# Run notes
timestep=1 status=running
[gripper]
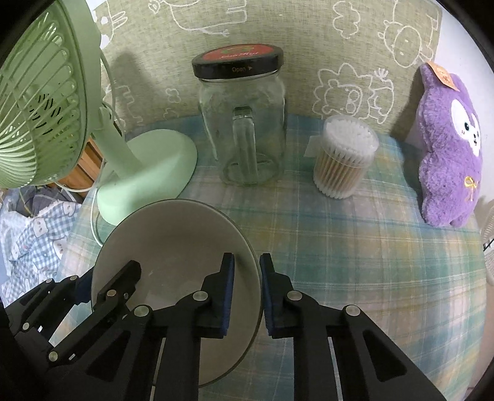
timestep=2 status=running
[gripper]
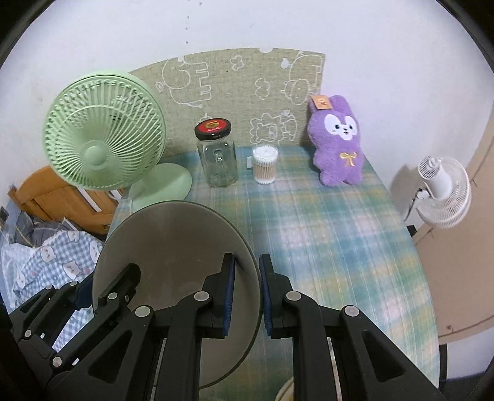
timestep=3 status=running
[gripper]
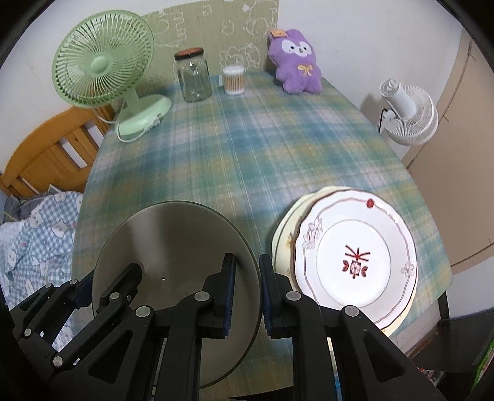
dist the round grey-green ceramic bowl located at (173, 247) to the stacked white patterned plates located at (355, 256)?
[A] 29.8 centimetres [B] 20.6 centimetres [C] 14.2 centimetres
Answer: B
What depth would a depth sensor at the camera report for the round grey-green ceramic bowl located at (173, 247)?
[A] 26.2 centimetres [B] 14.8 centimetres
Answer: B
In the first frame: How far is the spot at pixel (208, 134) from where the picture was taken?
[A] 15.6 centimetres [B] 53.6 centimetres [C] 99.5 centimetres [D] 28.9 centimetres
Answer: A
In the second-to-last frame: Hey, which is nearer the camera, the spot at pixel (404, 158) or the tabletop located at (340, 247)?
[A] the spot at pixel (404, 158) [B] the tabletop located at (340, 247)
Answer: B
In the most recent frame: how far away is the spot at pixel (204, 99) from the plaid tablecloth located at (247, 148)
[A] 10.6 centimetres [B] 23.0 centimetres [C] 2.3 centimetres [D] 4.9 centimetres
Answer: B
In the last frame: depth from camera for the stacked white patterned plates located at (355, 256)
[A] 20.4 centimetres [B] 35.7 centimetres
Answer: A
